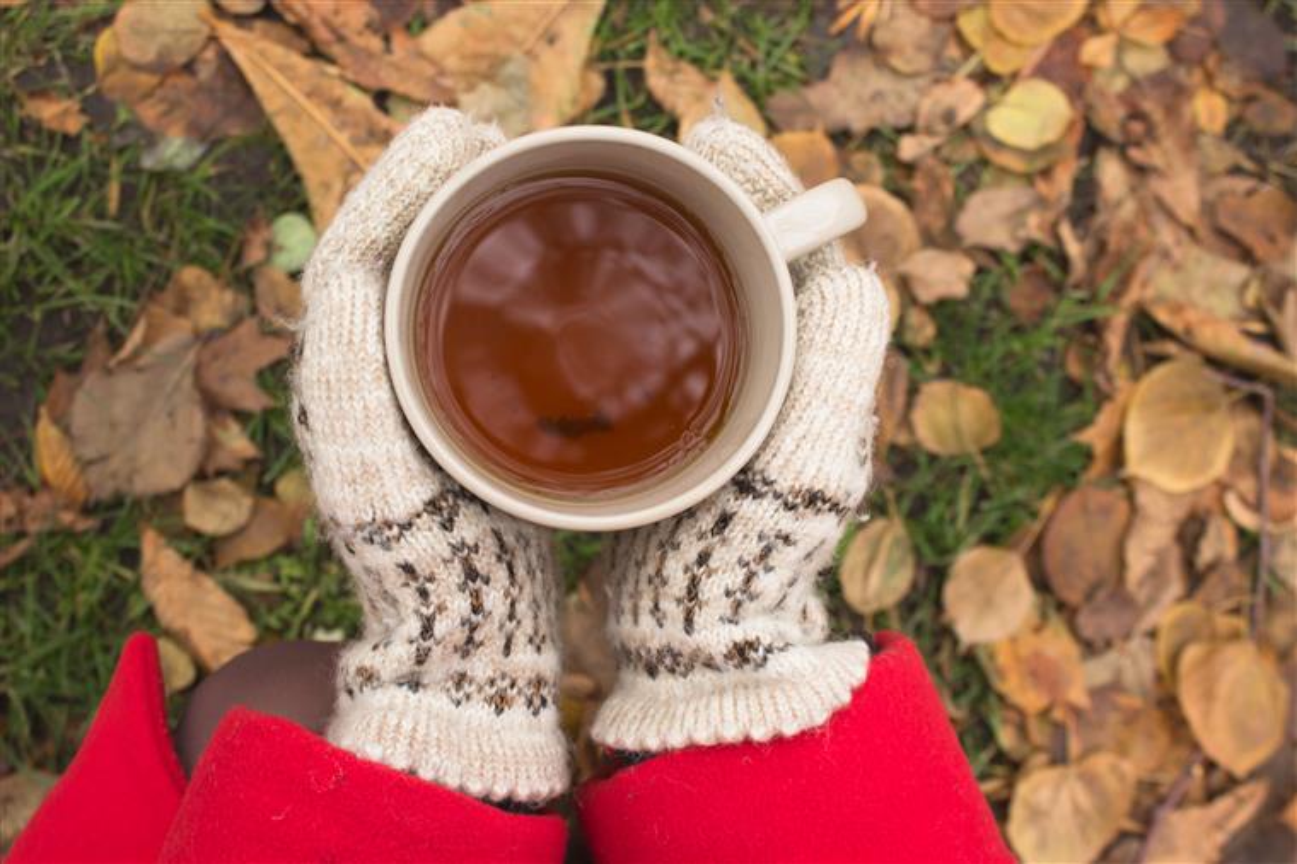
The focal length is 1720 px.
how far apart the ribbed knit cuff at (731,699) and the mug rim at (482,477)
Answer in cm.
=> About 10 centimeters.
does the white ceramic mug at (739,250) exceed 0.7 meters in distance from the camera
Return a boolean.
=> False
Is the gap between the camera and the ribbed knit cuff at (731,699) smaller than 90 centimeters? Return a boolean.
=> True
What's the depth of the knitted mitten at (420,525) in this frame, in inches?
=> About 20 inches.
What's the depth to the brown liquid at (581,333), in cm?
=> About 51 centimeters.
